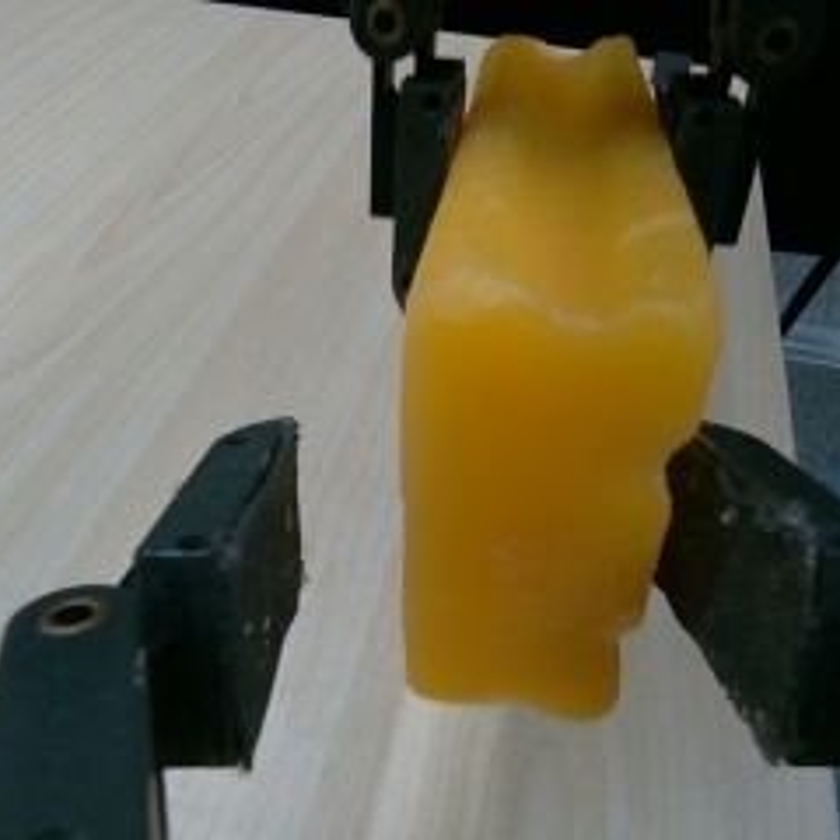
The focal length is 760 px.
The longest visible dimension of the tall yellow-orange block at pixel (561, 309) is 0.086 meters.
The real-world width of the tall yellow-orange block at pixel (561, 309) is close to 0.029 meters.
